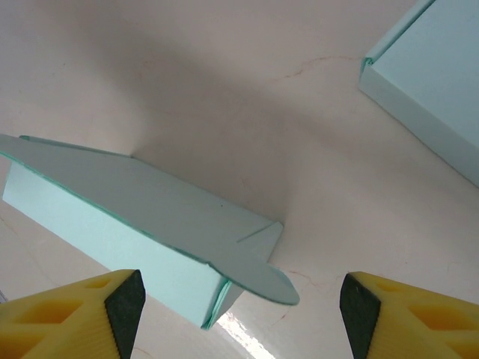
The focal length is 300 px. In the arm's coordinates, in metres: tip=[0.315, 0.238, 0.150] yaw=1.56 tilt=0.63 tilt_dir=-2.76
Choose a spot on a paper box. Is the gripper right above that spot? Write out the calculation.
Paper box: at (200, 248)
Where the gripper would land: (247, 280)
Error right in the picture ≈ -0.019 m
Error up in the picture ≈ 0.010 m
Picture right, in the arm's axes = (cos(yaw), sin(yaw)) = (cos(1.56), sin(1.56)) = (0.011, 1.000)
Picture up, in the arm's axes = (-sin(yaw), cos(yaw)) = (-1.000, 0.011)
Move = error right × picture right + error up × picture up = -0.019 × (0.011, 1.000) + 0.010 × (-1.000, 0.011) = (-0.010, -0.019) m
New position = tip + move = (0.315, 0.238) + (-0.010, -0.019) = (0.305, 0.219) m
Distance to move = √((-0.010)² + (-0.019)²) = 0.021 m
Lined up (within 0.02 m)? 0.021 ≥ 0.02, so no
